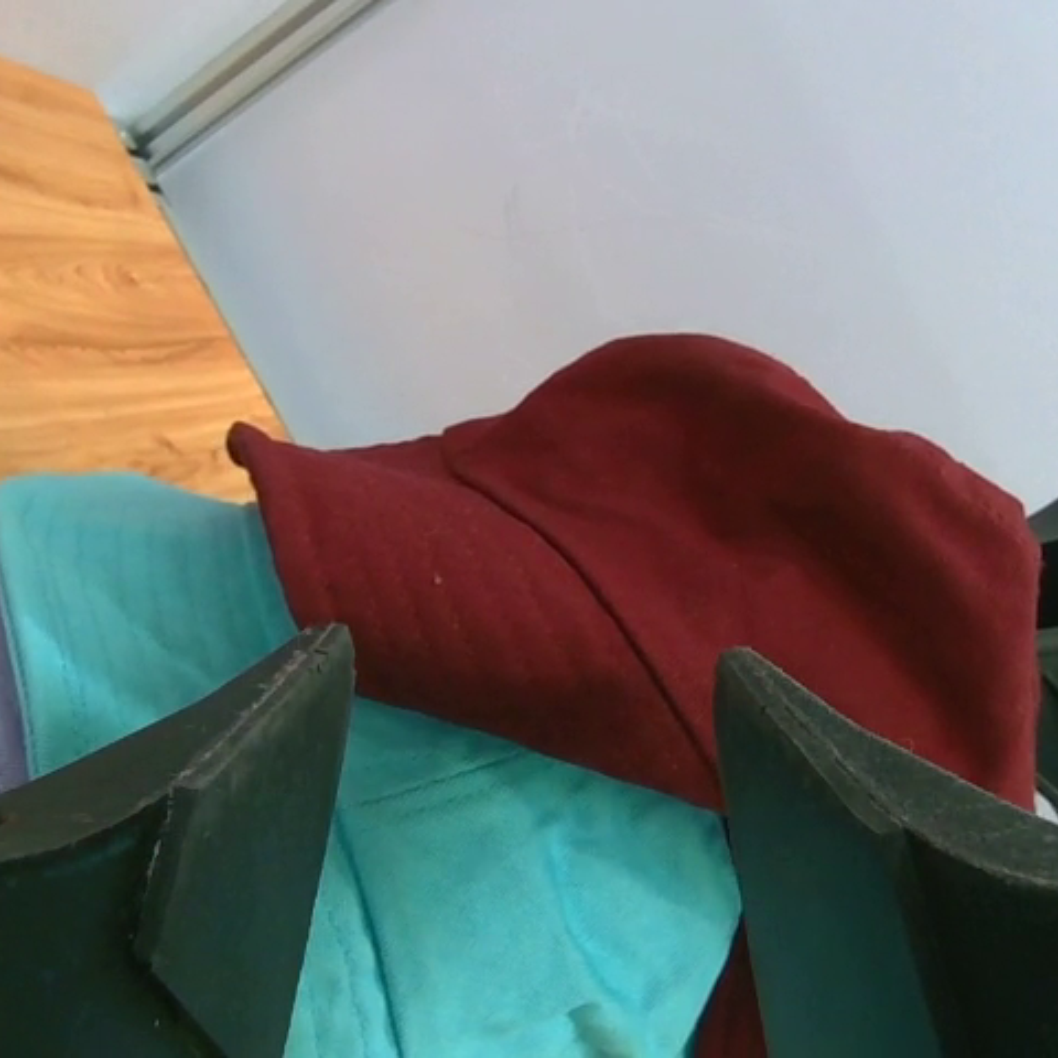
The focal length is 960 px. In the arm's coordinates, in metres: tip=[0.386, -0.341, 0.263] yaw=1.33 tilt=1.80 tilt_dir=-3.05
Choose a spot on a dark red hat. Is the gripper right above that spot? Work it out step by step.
Dark red hat: pixel (631, 527)
Going straight down, the gripper lands: left of the image
Error right in the image ~ 0.012 m
Error up in the image ~ 0.046 m
Image right, in the arm's axes = (cos(yaw), sin(yaw)) = (cos(1.33), sin(1.33)) = (0.238, 0.971)
Image up, in the arm's axes = (-sin(yaw), cos(yaw)) = (-0.971, 0.238)
Move = error right * image right + error up * image up = 0.012 * (0.238, 0.971) + 0.046 * (-0.971, 0.238) = (-0.042, 0.023) m
Goal = tip + move = (0.386, -0.341) + (-0.042, 0.023) = (0.344, -0.318) m
Length of the move = sqrt((-0.042)**2 + 0.023**2) = 0.048 m
Lined up (within 0.02 m)? 0.048 >= 0.02, so no
